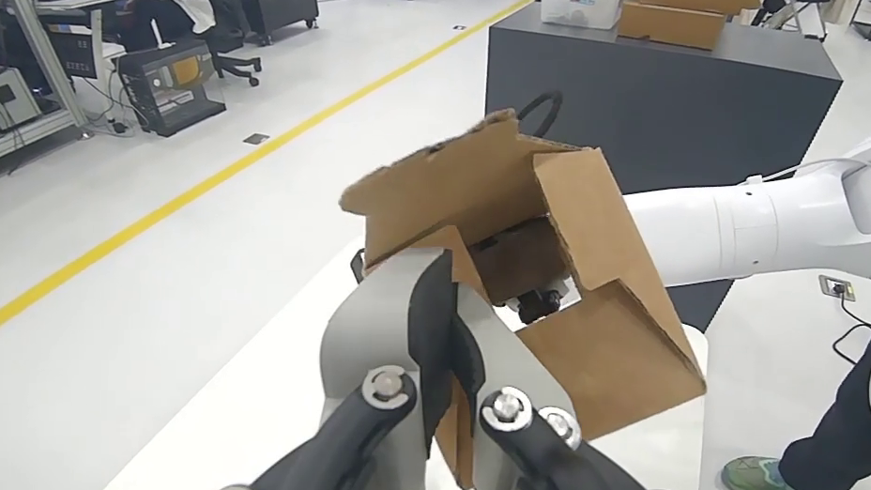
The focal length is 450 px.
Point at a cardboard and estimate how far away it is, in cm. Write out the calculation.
Location: (693, 28)
Edges: (621, 16), (721, 32)
Size in pixels = √((721 − 621)² + (32 − 16)²) = 101 px
Actual size ≈ 20.9 cm
Depth = focal length × actual size / size in pixels = 450 × 20.9 / 101 = 93.1 cm
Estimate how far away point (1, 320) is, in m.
1.555
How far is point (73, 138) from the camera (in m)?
2.627
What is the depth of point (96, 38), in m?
2.408
